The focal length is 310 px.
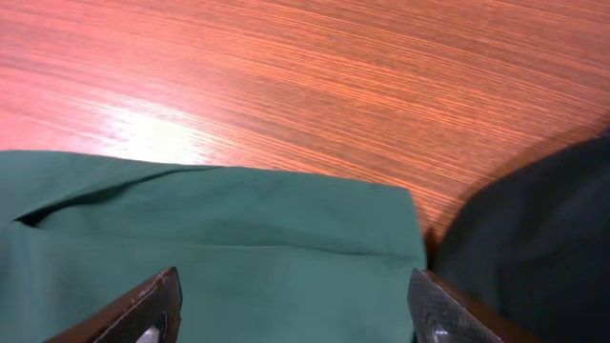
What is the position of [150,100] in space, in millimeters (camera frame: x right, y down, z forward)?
(-133, -62, 270)

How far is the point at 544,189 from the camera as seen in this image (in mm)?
189

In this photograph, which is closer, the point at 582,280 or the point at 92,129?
the point at 582,280

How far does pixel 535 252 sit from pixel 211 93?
0.257m

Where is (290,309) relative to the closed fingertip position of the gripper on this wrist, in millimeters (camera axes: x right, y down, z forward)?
(-7, 55, 105)

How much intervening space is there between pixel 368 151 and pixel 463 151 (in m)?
0.070

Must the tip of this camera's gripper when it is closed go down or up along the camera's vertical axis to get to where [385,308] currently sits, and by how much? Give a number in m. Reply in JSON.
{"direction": "down", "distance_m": 0.051}

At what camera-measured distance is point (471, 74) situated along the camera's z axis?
25.2 cm

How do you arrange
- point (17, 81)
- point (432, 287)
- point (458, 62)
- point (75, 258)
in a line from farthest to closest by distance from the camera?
point (17, 81) > point (458, 62) > point (75, 258) > point (432, 287)

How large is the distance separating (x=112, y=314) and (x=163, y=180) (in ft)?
0.634

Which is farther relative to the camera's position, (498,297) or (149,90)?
(149,90)

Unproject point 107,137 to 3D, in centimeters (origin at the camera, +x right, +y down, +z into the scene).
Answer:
(-16.5, -2.8, 26.1)

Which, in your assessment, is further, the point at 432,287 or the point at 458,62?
the point at 458,62

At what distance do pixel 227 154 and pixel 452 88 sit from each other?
0.189m

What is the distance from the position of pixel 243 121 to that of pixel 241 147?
0.023 m

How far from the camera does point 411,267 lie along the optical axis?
199 mm

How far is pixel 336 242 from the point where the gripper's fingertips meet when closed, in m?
0.123

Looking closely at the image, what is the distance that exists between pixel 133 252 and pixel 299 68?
0.643 feet

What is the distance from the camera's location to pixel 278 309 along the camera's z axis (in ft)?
0.659

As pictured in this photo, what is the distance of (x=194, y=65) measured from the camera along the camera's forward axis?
279mm

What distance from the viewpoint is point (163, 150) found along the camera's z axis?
0.826ft

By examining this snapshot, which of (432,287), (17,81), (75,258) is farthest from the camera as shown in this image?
(17,81)

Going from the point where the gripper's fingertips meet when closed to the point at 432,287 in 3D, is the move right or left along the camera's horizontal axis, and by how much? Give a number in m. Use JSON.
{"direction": "right", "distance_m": 0.035}

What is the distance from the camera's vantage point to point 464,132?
235mm

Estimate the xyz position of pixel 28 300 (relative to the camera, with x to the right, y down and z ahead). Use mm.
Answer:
(-189, 90, 212)

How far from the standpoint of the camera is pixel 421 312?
8.7 cm

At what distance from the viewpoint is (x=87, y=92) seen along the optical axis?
279mm
